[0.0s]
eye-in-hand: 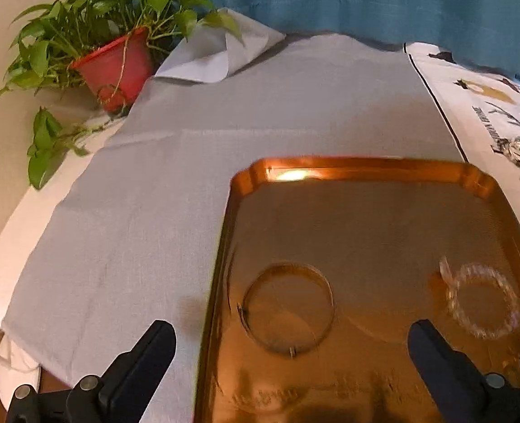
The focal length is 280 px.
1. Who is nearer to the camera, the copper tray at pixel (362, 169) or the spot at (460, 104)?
The copper tray at pixel (362, 169), it seems.
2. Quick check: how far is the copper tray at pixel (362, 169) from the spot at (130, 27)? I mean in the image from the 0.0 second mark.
It comes to 44.8 centimetres.
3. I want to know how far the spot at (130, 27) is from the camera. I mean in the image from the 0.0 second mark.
Close to 36.8 centimetres.
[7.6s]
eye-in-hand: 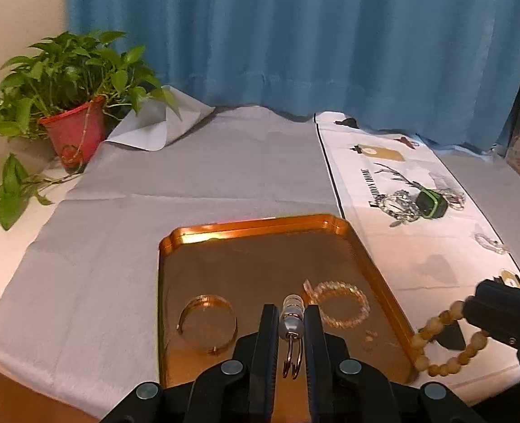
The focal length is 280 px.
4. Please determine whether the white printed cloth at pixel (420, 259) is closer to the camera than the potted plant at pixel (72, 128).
yes
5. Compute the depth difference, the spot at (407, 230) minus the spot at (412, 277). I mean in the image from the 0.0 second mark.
2.6 centimetres.
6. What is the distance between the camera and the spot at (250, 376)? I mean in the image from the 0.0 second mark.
The camera is 15.0 centimetres from the spot at (250, 376).
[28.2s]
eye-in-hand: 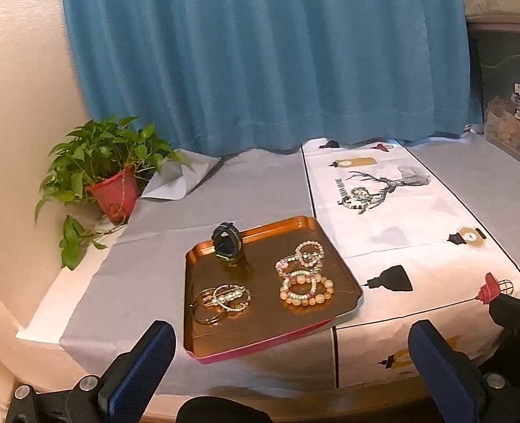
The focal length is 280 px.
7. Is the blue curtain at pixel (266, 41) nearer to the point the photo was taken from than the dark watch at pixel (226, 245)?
no
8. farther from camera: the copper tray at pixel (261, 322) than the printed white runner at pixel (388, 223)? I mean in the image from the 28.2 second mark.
no
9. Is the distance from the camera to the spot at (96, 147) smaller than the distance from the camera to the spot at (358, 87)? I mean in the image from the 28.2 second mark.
yes
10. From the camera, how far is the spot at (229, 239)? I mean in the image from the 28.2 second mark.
Approximately 46.7 centimetres.
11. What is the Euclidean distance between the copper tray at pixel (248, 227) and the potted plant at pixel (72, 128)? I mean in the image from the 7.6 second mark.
About 40.9 centimetres apart.
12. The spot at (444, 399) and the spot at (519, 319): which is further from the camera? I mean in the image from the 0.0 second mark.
the spot at (519, 319)
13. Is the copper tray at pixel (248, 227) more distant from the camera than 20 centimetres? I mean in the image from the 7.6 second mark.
yes
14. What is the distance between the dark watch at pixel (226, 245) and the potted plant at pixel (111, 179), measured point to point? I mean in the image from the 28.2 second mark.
Close to 40.8 centimetres.
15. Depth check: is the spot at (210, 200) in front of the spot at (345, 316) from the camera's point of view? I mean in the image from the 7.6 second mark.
no
